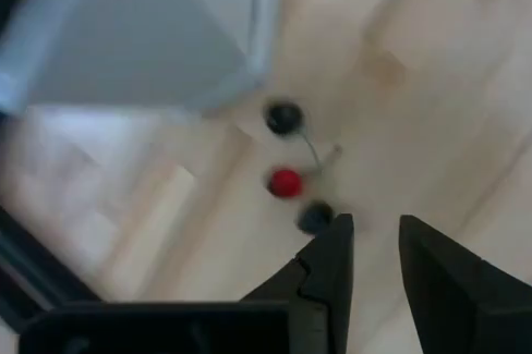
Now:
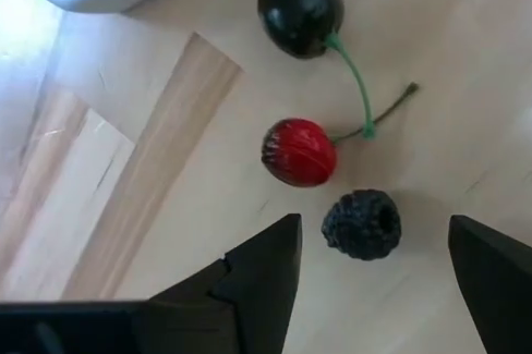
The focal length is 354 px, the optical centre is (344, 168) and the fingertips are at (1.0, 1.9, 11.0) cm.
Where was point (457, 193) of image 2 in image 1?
[366, 199]
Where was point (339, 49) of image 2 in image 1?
[302, 134]
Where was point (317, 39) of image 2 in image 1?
[291, 130]
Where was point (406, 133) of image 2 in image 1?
[337, 171]
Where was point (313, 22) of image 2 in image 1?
[288, 123]
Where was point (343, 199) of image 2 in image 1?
[308, 210]
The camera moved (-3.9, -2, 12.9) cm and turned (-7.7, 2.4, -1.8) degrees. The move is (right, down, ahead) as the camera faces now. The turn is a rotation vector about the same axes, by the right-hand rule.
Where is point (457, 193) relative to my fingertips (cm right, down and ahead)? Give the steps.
Match in image 1: (366, 199)
Lens distortion: small
Without the rotation = (366, 199) rotated by (7.7, -2.4, 1.8) degrees = (351, 152)
Disparity in x = 351 - 457 = -106 px
Pixels from centre = 351 - 344 = 7 px
Depth = (focal length * move right - pixels from centre * move ahead) / disparity = (354 * (-3.9) - 7 * 12.9) / (-106) = (-1380.6 - 90.3) / (-106) = -1470.9 / (-106) = 13.9 cm
Right of the camera = (x - centre x) * depth / focal length = (457 - 344) * 13.9 / 354 = 4.4 cm
Down from the camera = (y - centre y) * depth / focal length = (193 - 168) * 13.9 / 354 = 1.0 cm
From the fingertips = (right, down, depth) - fingertips = (4.4, 1.0, 13.9) - (1.0, 1.9, 11.0) = (3.4, -0.9, 2.9) cm
Is that point where the fingertips would close? no
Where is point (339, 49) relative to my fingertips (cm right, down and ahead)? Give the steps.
Match in image 1: (302, 134)
Lens distortion: small
Without the rotation = (302, 134) rotated by (7.7, -2.4, 1.8) degrees = (288, 83)
Disparity in x = 288 - 339 = -51 px
Pixels from centre = 288 - 344 = -56 px
Depth = (focal length * move right - pixels from centre * move ahead) / disparity = (354 * (-3.9) - (-56) * 12.9) / (-51) = (-1380.6 - (-722.4)) / (-51) = -658.2 / (-51) = 12.9 cm
Right of the camera = (x - centre x) * depth / focal length = (339 - 344) * 12.9 / 354 = -0.2 cm
Down from the camera = (y - centre y) * depth / focal length = (49 - 168) * 12.9 / 354 = -4.3 cm
From the fingertips = (right, down, depth) - fingertips = (-0.2, -4.3, 12.9) - (1.0, 1.9, 11.0) = (-1.2, -6.2, 1.9) cm
Is that point where the fingertips would close? no
